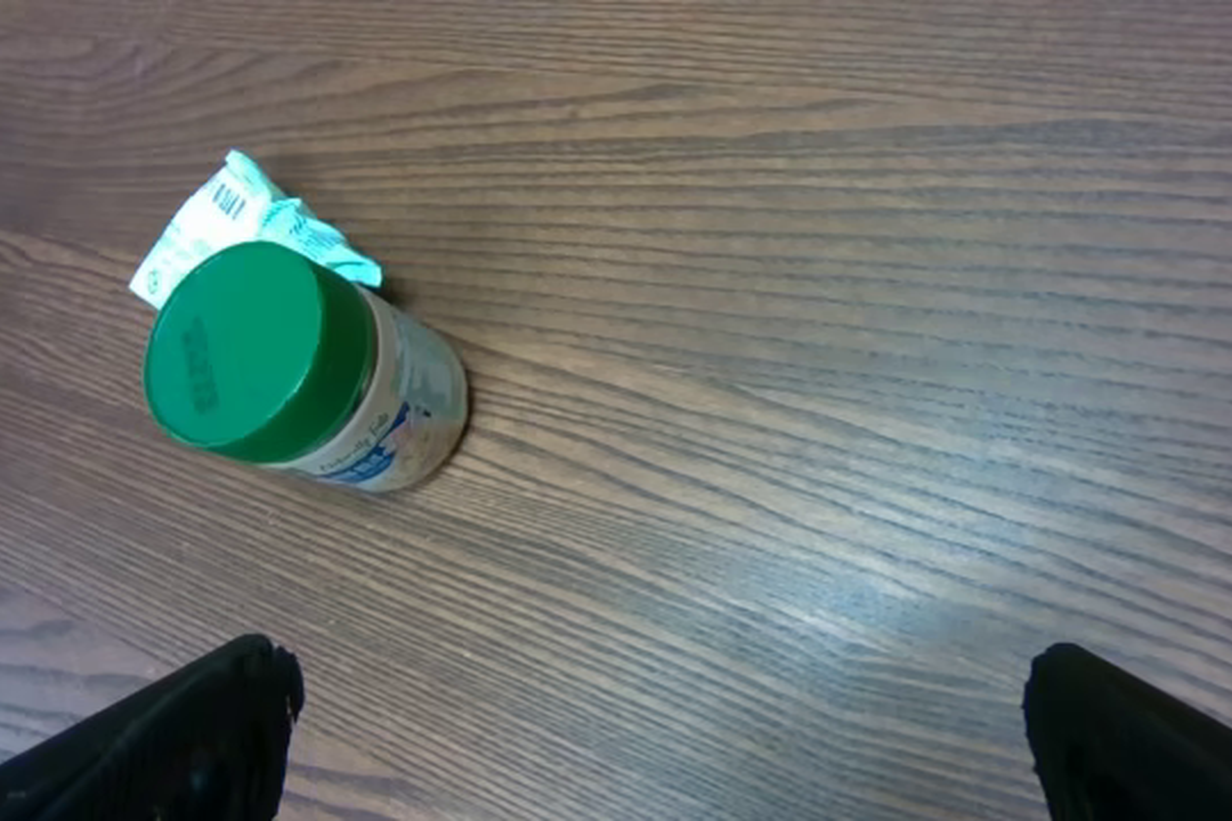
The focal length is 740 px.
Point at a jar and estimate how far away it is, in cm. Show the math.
Position in the image: (304, 384)
Opposite edges: (278, 467), (341, 277)
Size in pixels = sqrt((341 - 278)^2 + (467 - 277)^2) = 200 px
True size ≈ 6.1 cm
Depth = focal length * true size / size in pixels = 740 * 6.1 / 200 = 22.6 cm
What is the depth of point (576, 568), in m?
0.26
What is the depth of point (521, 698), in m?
0.25
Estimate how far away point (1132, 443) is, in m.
0.22
